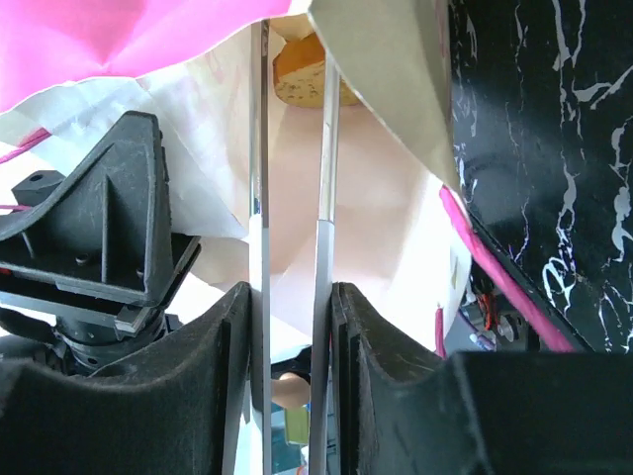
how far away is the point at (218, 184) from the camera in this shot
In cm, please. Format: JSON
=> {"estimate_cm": 19.4}
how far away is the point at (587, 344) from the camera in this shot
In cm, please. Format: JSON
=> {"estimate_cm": 22.9}
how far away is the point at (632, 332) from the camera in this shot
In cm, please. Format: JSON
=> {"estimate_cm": 18.5}
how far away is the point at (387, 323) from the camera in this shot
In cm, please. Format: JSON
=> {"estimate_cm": 10.0}
